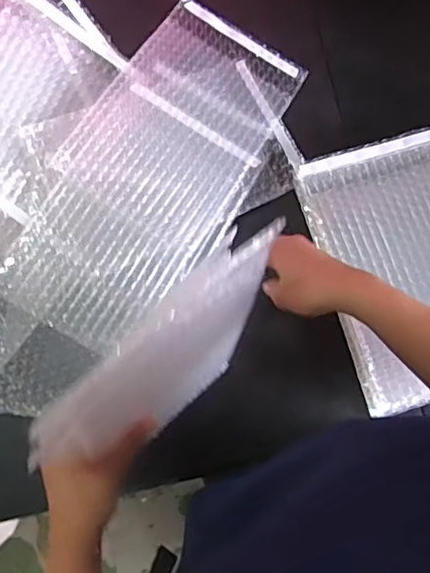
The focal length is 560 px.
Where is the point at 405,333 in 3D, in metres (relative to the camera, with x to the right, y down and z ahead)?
(0.151, 0.036, 0.439)

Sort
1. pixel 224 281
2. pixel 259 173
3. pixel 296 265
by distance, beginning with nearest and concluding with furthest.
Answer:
pixel 224 281, pixel 296 265, pixel 259 173

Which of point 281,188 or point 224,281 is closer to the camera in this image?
point 224,281

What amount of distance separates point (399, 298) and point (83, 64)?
0.478m

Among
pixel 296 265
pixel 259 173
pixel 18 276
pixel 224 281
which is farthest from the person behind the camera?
pixel 259 173

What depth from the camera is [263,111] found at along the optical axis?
70.0 centimetres

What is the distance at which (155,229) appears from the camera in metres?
0.633

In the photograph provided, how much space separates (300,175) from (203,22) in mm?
239

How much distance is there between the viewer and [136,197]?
63.1 centimetres

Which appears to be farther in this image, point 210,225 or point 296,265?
point 210,225

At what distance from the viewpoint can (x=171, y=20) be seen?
701mm

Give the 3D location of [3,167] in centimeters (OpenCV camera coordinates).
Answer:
(-23.1, -13.1, 62.3)

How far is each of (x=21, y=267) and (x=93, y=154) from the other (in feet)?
0.481

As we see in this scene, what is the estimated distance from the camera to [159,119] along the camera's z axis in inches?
25.96

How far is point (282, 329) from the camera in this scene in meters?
0.646

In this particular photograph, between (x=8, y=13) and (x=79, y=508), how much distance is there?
1.741ft

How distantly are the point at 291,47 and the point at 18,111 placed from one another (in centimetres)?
35.2

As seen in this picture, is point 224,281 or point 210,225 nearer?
point 224,281

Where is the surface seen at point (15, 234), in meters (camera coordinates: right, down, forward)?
(-0.214, -0.057, 0.615)

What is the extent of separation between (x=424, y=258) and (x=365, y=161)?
0.134 m

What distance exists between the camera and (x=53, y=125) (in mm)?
650

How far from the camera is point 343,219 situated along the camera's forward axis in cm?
64.0

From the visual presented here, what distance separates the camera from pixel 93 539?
1.476 ft
